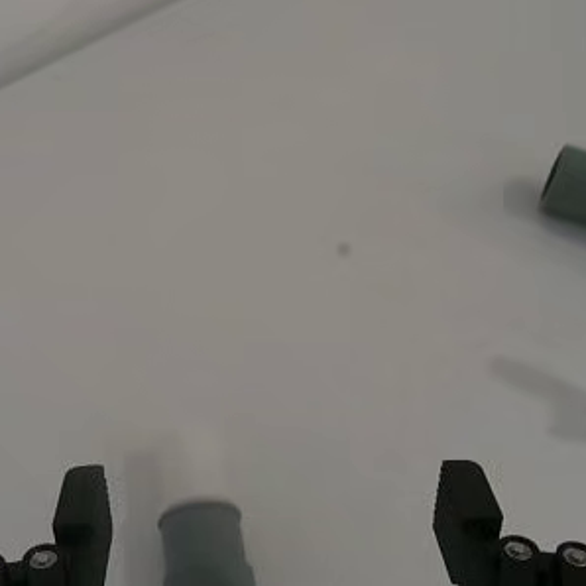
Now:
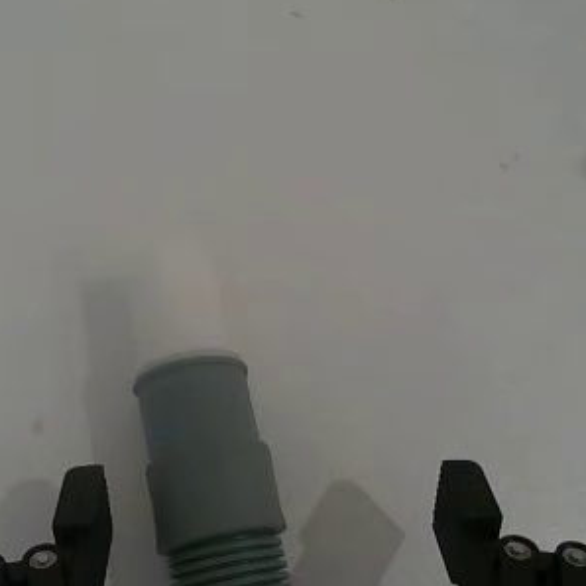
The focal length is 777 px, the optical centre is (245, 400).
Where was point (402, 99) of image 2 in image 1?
[353, 321]
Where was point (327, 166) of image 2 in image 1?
[299, 369]
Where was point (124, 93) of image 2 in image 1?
[153, 320]
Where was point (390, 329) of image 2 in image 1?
[347, 485]
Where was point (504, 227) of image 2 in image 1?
[431, 410]
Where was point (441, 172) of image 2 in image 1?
[383, 372]
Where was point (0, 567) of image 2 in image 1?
on the gripper
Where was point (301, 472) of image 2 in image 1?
out of view
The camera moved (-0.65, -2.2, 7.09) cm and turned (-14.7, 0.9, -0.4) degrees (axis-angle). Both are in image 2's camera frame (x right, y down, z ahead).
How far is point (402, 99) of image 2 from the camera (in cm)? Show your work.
Same point in image 1: (353, 321)
Lens distortion: small
Corrected for the turn = (353, 321) rotated by (14.7, -0.9, 0.4) degrees = (348, 111)
Disparity in x = 348 - 402 = -54 px
Pixels from centre = 348 - 245 = 103 px
Depth = (focal length × move right - pixels from centre × move ahead) / disparity = (777 × (-0.65) - 103 × 7.09) / (-54) = (-505.05 - 730.27) / (-54) = -1235.32 / (-54) = 22.9 cm
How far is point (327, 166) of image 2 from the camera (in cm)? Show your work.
Same point in image 1: (299, 369)
Lens distortion: small
Corrected for the turn = (299, 369) rotated by (14.7, -0.9, 0.4) degrees = (290, 163)
Disparity in x = 290 - 327 = -37 px
Pixels from centre = 290 - 245 = 45 px
Depth = (focal length × move right - pixels from centre × move ahead) / disparity = (777 × (-0.65) - 45 × 7.09) / (-37) = (-505.05 - 319.05) / (-37) = -824.1 / (-37) = 22.3 cm
